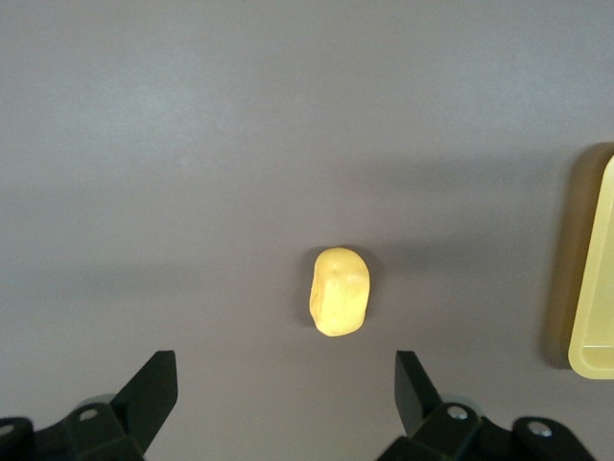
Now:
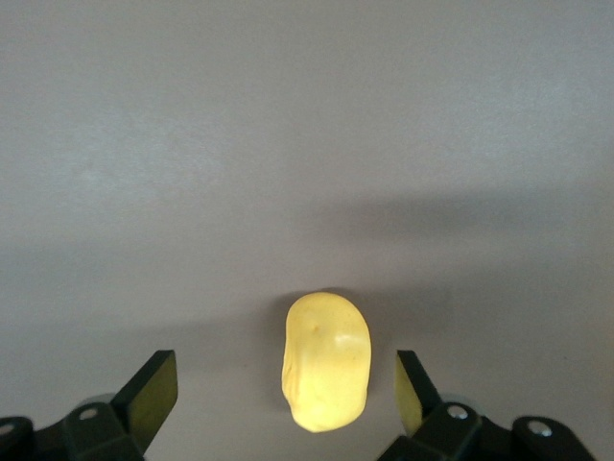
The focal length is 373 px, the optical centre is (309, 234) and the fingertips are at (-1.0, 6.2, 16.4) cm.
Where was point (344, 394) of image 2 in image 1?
[351, 312]
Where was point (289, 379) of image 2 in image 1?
[315, 302]
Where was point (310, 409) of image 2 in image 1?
[328, 321]
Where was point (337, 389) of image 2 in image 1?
[346, 309]
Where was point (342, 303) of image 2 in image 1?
[353, 255]
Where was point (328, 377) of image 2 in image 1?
[341, 302]
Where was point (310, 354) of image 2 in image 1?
[330, 287]
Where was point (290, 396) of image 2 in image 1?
[315, 312]
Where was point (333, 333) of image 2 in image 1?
[346, 274]
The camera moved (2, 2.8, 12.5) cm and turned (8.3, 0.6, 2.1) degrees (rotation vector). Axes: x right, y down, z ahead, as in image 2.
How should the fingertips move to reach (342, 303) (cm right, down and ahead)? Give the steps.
Same point in image 1: (353, 255)
Lens distortion: small, but the parallax is too slight for a reliable depth
Depth by eye ≈ 25.2 cm
Right of the camera = (x - centre x) * depth / focal length = (342 - 309) * 25.2 / 373 = 2.2 cm
Down from the camera = (y - centre y) * depth / focal length = (303 - 234) * 25.2 / 373 = 4.7 cm
From the fingertips = (right, down, depth) - fingertips = (2.2, 4.7, 25.2) - (-1.0, 6.2, 16.4) = (3.2, -1.5, 8.8) cm
Between the fingers? no
